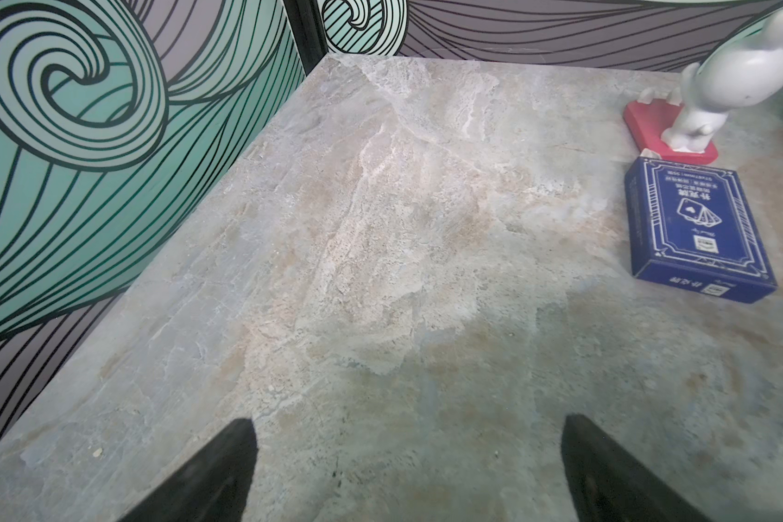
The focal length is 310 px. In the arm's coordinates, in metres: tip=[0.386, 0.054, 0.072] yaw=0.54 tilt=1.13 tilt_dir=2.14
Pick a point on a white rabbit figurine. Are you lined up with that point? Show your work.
White rabbit figurine: at (739, 76)
Where the gripper would land, going straight down: (417, 456)
Error right in the image ≈ 0.202 m
Error up in the image ≈ 0.172 m
Image right, in the arm's axes = (cos(yaw), sin(yaw)) = (cos(0.54), sin(0.54)) = (0.858, 0.514)
Image up, in the arm's axes = (-sin(yaw), cos(yaw)) = (-0.514, 0.858)
Move = error right · image right + error up · image up = 0.202 · (0.858, 0.514) + 0.172 · (-0.514, 0.858) = (0.085, 0.251) m
New position = tip + move = (0.386, 0.054) + (0.085, 0.251) = (0.471, 0.305) m
Length of the move = √(0.085² + 0.251²) = 0.265 m
Lined up (within 0.02 m)? 0.265 ≥ 0.02, so no
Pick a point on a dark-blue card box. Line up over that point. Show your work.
Dark-blue card box: at (691, 225)
Where the gripper would land, going straight down: (417, 456)
Error right in the image ≈ 0.165 m
Error up in the image ≈ 0.103 m
Image right, in the arm's axes = (cos(yaw), sin(yaw)) = (cos(0.54), sin(0.54)) = (0.858, 0.514)
Image up, in the arm's axes = (-sin(yaw), cos(yaw)) = (-0.514, 0.858)
Move = error right · image right + error up · image up = 0.165 · (0.858, 0.514) + 0.103 · (-0.514, 0.858) = (0.089, 0.173) m
New position = tip + move = (0.386, 0.054) + (0.089, 0.173) = (0.475, 0.227) m
Length of the move = √(0.089² + 0.173²) = 0.195 m
Lined up before the move (within 0.02 m)? 0.195 ≥ 0.02, so no
